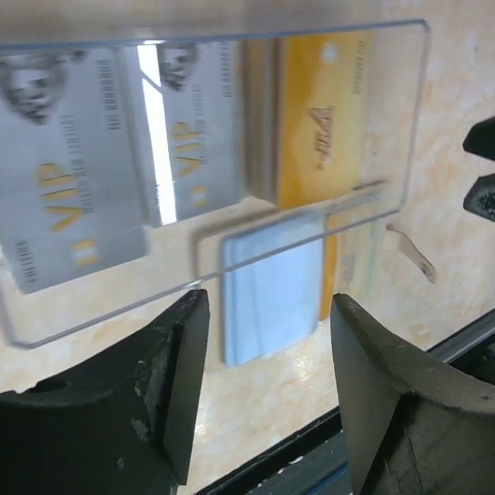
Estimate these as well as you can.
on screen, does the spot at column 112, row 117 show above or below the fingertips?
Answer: The spot at column 112, row 117 appears above the fingertips in the picture.
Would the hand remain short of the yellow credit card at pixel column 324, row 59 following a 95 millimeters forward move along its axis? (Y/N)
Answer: Y.
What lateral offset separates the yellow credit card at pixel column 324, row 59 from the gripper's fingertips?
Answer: From here, 2.7 centimeters to the right.
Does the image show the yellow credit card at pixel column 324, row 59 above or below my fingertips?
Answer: In the image, the yellow credit card at pixel column 324, row 59 is above the fingertips.
